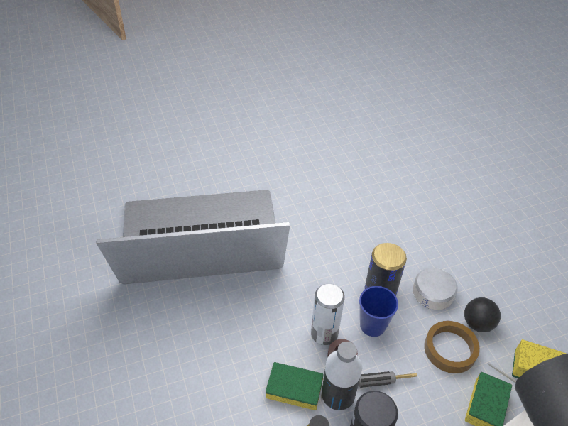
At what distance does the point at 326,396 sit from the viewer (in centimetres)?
97.6

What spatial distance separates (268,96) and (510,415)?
40.10 inches

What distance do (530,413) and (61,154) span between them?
1211mm

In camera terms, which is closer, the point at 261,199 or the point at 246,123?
the point at 261,199

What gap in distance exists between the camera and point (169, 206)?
4.298 ft

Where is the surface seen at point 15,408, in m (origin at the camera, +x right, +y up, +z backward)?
(-0.466, -0.340, -0.996)

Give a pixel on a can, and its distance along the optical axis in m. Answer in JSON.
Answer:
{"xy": [386, 267], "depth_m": 1.069}

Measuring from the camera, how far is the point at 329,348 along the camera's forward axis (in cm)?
106.5

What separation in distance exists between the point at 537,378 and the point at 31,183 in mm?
1174

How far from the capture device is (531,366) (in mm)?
1027

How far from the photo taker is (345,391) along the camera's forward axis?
36.89 inches

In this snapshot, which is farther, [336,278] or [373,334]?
[336,278]

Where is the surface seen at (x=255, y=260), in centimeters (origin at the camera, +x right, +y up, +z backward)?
(-5.8, -9.6, -115.2)

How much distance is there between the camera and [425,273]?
1.167 metres

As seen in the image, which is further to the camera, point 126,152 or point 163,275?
point 126,152

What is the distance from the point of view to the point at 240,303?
3.776 feet

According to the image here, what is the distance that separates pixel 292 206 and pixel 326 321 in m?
0.375

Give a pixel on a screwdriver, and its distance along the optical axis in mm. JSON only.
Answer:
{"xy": [381, 378], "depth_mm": 1024}

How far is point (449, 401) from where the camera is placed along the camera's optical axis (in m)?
1.021
